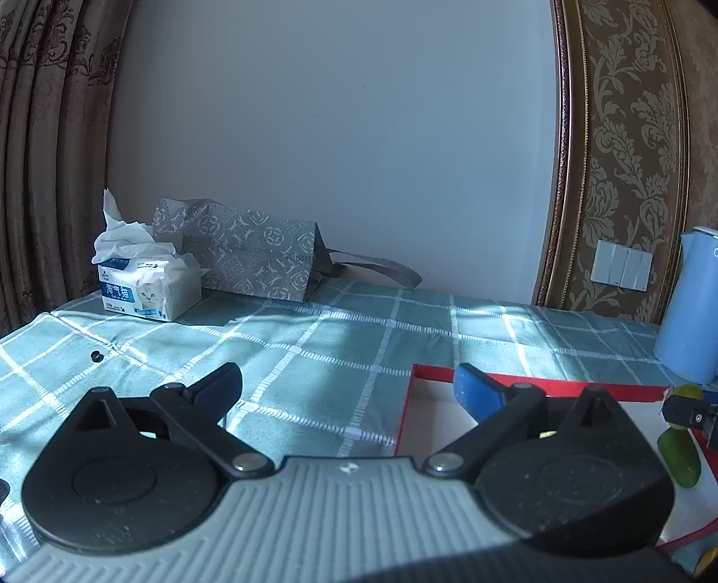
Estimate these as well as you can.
Can you tell how far the tissue pack at pixel x=148, y=287 is from the camera?
Options: 119.8 cm | 217.1 cm | 66.1 cm | 36.5 cm
-> 36.5 cm
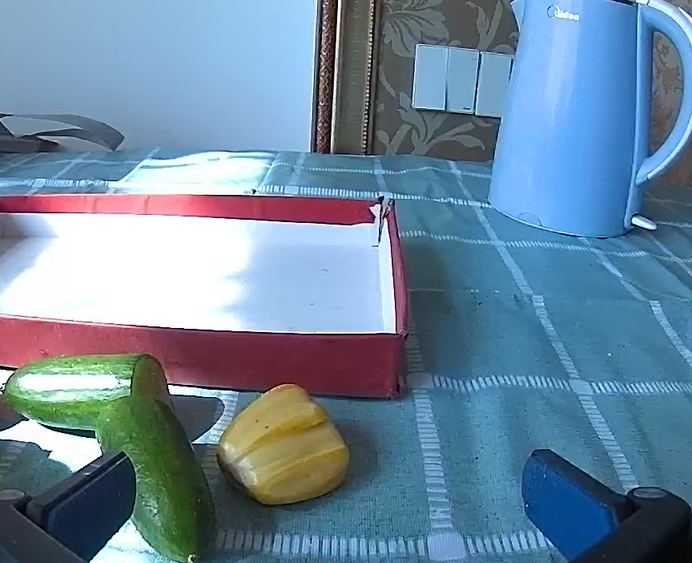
Can you tell how far the smooth blue kettle at pixel x=575, y=116 is from the camera?
Options: 93.0 cm | 49.2 cm
-> 49.2 cm
